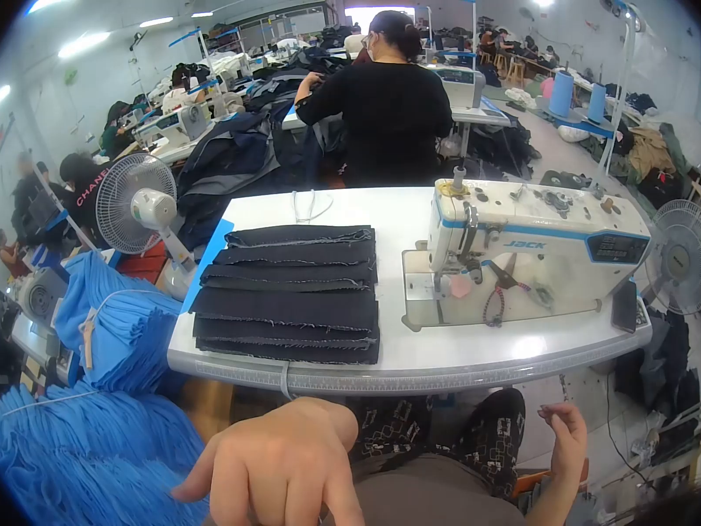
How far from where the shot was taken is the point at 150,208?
615mm

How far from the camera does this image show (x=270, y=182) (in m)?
1.08

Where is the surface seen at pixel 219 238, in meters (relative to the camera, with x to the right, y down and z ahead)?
(-0.351, -0.066, 0.660)

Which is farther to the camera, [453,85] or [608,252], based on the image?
[453,85]

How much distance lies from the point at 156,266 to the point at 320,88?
102.9 centimetres

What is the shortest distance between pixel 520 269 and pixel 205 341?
0.66m

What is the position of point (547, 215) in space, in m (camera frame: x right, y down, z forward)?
(0.288, -0.070, 0.313)

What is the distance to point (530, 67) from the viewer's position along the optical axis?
9.201ft

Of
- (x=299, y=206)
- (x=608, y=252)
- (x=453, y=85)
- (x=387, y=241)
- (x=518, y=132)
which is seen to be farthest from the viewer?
(x=518, y=132)

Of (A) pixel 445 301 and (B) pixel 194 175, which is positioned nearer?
(A) pixel 445 301

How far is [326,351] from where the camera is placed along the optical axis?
1.328 feet

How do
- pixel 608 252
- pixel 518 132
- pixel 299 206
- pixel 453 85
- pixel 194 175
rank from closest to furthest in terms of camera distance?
pixel 608 252, pixel 299 206, pixel 194 175, pixel 453 85, pixel 518 132

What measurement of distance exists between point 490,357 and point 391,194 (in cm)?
48.3

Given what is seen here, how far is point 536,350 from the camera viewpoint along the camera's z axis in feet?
1.29

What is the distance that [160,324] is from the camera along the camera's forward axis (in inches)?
19.75

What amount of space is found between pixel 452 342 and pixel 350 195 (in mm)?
463

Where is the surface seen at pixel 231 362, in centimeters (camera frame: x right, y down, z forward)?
(-22.5, 18.8, 45.1)

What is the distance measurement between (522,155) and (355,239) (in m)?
2.07

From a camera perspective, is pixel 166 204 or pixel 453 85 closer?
pixel 166 204

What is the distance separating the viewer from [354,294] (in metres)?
0.45

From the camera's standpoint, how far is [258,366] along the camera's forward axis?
17.51 inches

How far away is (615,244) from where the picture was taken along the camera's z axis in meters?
0.30

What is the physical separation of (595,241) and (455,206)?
0.885 ft
